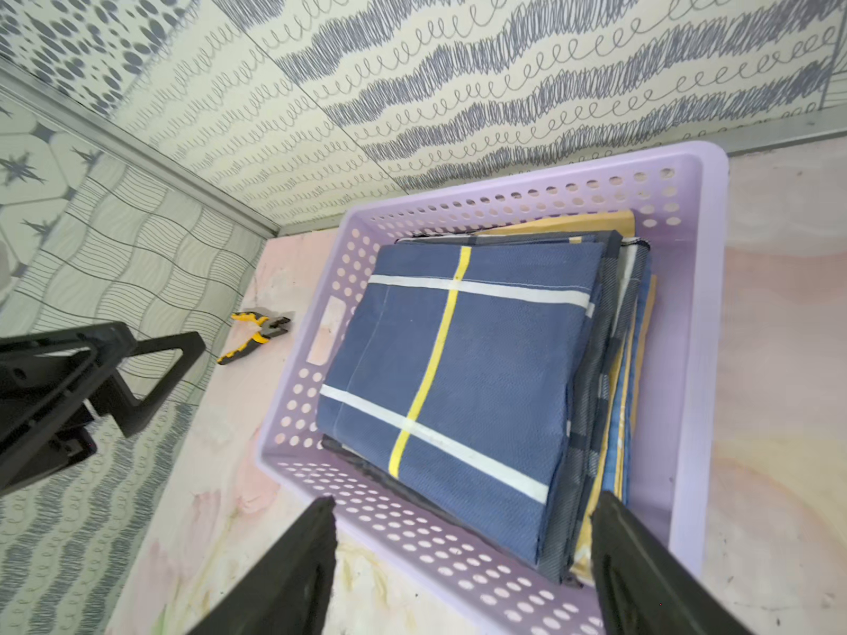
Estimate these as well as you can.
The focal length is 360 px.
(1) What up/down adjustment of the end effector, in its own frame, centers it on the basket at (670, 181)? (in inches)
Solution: Move 2.2 inches up.
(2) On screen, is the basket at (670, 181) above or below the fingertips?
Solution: In the frame, the basket at (670, 181) is above the fingertips.
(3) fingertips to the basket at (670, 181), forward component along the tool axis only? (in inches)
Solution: Looks like 6.7 inches.
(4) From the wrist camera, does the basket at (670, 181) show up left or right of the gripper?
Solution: It's right for the basket at (670, 181).
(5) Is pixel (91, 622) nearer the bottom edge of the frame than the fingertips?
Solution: Yes.
